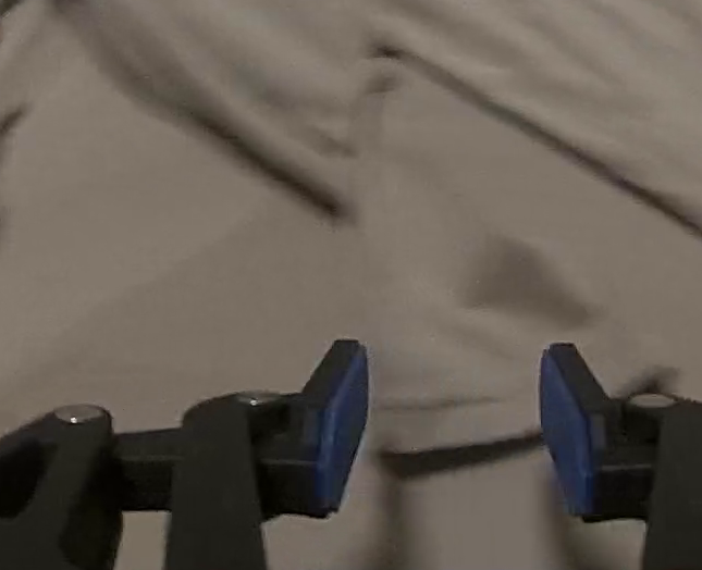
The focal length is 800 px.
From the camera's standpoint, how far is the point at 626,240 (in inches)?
9.07

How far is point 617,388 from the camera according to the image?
213mm

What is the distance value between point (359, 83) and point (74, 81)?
117 millimetres

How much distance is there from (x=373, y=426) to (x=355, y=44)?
0.439ft

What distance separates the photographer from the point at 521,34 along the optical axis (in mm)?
260

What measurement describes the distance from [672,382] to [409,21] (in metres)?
0.151

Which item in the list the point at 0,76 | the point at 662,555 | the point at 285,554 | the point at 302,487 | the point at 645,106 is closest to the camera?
the point at 662,555

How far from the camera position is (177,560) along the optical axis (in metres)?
0.068

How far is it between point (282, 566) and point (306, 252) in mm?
95

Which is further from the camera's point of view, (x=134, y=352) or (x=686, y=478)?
(x=134, y=352)

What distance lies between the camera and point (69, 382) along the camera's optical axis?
0.809ft

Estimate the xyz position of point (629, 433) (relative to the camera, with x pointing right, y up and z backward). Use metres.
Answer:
(0.034, -0.019, -0.096)

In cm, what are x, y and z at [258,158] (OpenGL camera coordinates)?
(-3.1, 4.2, -26.8)

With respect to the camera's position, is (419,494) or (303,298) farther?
(303,298)

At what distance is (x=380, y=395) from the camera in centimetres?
22.7

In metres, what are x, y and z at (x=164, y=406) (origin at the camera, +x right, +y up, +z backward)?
(-0.055, -0.037, -0.237)

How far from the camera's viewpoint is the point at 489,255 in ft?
0.781

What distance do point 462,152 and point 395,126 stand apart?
0.96 inches

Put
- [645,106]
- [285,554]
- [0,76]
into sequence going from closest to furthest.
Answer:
[285,554]
[645,106]
[0,76]

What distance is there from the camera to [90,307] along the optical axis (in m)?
0.256

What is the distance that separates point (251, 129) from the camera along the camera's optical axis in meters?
0.270

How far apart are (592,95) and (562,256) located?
0.183ft

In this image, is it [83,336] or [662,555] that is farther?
[83,336]
